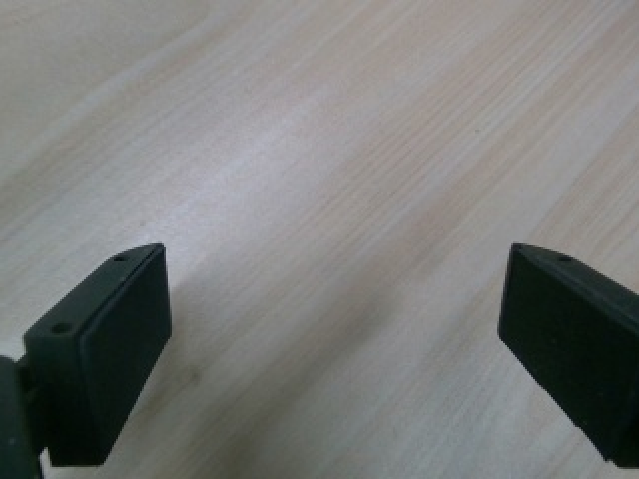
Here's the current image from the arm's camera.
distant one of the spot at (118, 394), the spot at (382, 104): The spot at (382, 104).
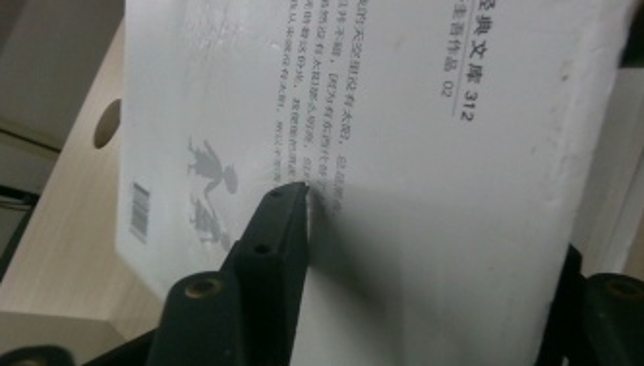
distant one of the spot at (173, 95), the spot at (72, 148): The spot at (72, 148).
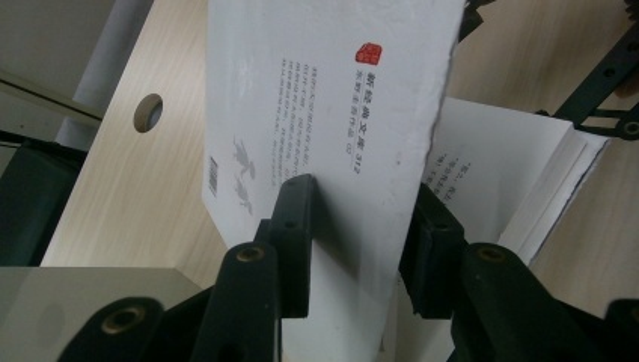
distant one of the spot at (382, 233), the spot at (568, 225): The spot at (568, 225).
